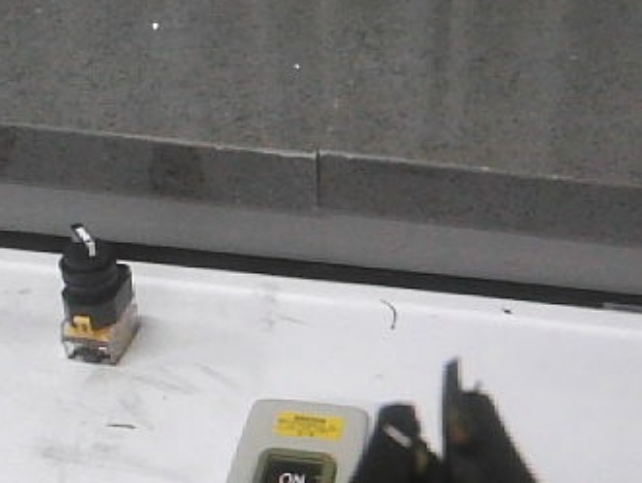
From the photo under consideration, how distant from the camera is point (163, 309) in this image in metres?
0.573

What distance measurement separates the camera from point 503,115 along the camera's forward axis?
57.2 centimetres

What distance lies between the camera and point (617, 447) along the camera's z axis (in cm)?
48.1

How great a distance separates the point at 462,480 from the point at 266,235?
502 mm

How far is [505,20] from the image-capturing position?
0.692m

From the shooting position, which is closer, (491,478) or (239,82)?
(491,478)

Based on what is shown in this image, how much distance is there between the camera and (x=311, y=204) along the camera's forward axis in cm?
55.2

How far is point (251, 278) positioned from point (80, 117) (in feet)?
0.449

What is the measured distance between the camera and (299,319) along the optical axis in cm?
56.4

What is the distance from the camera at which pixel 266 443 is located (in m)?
0.423

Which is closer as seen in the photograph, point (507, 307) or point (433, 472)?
point (433, 472)

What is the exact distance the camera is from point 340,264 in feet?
1.972

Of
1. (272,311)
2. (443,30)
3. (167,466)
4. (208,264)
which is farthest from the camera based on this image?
(443,30)

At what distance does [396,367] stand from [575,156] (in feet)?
0.515

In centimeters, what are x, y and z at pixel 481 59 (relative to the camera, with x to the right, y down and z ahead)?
(10.9, -12.4, 63.8)

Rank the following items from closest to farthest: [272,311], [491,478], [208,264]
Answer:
[491,478] < [272,311] < [208,264]

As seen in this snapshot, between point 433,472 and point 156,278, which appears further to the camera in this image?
point 156,278

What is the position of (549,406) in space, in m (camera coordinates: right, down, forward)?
(0.122, 0.088, 0.505)

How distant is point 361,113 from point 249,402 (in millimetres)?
183

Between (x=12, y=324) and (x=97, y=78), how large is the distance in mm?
158

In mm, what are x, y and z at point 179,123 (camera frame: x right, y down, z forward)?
(-81, -69, 563)

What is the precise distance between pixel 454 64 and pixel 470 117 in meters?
0.074

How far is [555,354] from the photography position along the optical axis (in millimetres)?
538
